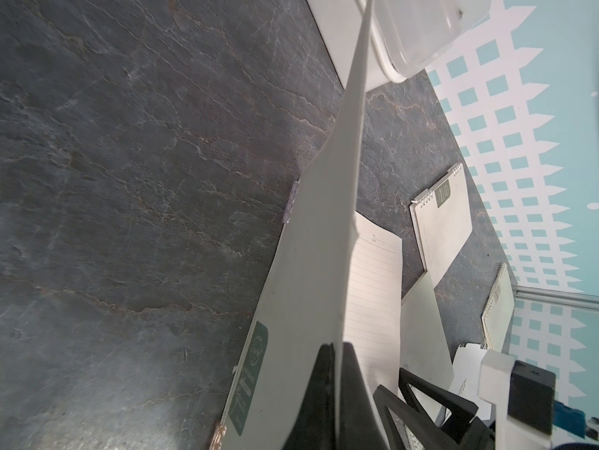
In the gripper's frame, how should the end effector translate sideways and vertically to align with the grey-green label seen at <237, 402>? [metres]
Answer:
0.078 m to the left, 0.132 m down
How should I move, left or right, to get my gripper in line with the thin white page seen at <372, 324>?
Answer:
right
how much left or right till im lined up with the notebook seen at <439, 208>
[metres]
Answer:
0.191 m to the right
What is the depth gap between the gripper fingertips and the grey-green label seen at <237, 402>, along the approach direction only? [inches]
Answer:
2.3 in
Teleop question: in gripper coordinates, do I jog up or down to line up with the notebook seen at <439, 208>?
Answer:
down
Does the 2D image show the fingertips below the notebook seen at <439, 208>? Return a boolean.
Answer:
true
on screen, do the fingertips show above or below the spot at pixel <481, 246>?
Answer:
below
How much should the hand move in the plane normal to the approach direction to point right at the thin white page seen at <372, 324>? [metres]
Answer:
0.053 m to the right, 0.174 m down
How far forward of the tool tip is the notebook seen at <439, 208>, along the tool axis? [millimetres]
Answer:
343 mm
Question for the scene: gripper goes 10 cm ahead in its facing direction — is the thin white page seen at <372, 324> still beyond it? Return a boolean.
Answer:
true
